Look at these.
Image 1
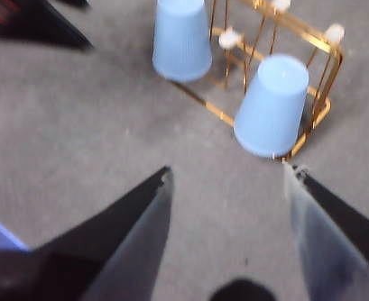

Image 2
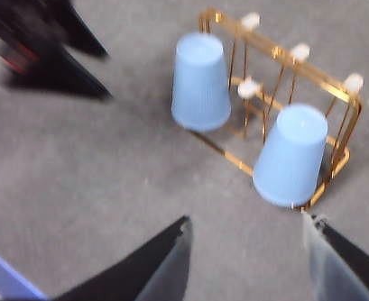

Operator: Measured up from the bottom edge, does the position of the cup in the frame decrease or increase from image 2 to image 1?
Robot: increase
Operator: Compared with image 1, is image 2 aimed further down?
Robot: no
